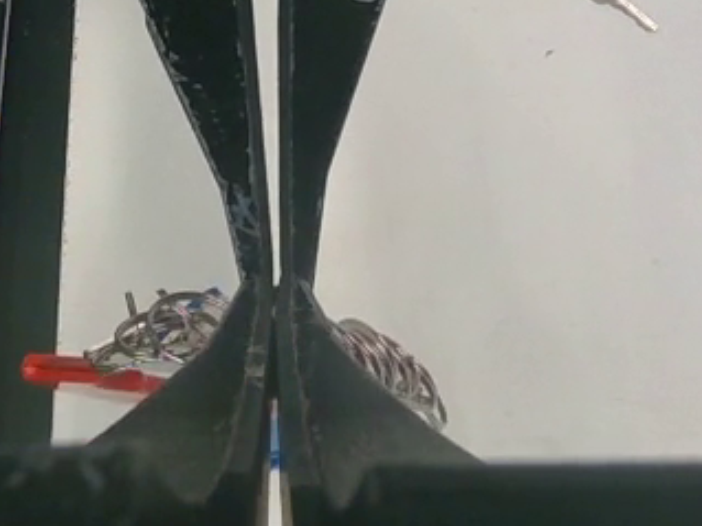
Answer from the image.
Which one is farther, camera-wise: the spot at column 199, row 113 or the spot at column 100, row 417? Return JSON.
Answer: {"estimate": "spot at column 100, row 417"}
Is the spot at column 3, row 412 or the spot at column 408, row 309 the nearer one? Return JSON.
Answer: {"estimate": "spot at column 3, row 412"}
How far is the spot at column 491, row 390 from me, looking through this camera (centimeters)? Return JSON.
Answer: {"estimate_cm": 42.1}
